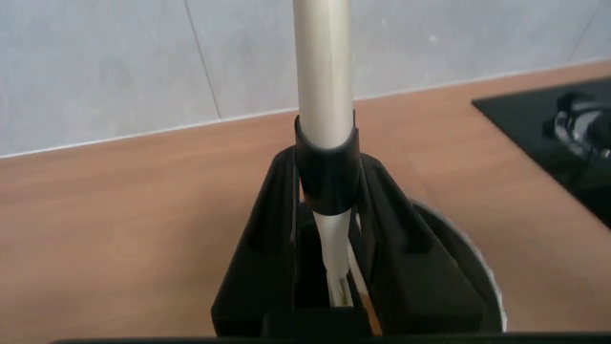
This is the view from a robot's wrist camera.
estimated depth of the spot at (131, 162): 54.7 centimeters
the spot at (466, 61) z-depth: 68.2 centimeters
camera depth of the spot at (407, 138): 58.1 centimeters
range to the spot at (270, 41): 56.1 centimeters
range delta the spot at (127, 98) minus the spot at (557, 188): 13.7 centimeters
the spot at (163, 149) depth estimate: 57.3 centimeters
